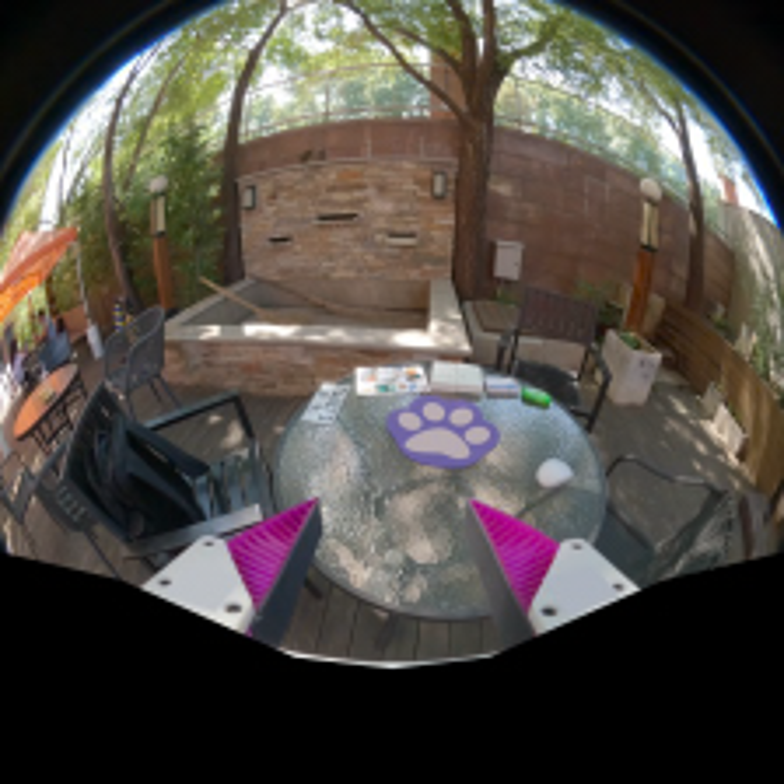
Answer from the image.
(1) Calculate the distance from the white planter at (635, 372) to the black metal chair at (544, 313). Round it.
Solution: 48 inches
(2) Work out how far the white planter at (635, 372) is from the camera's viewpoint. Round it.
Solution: 76 inches
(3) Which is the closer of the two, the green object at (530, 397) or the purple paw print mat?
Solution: The purple paw print mat
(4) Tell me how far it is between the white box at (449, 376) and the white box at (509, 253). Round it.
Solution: 116 inches
